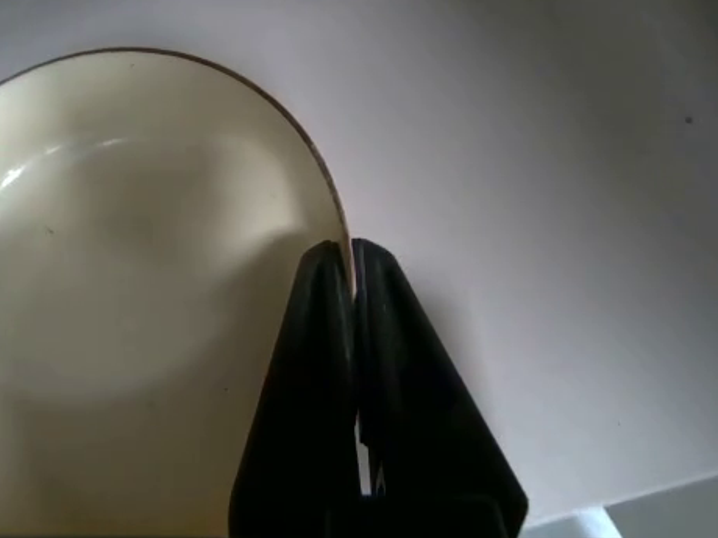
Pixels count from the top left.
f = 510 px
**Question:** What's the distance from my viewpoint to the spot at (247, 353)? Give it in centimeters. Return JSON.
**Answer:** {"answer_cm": 15.6}

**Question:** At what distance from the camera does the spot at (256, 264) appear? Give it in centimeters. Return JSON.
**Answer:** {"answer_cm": 15.9}

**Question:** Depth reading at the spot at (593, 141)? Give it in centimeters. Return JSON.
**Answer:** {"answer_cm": 17.0}

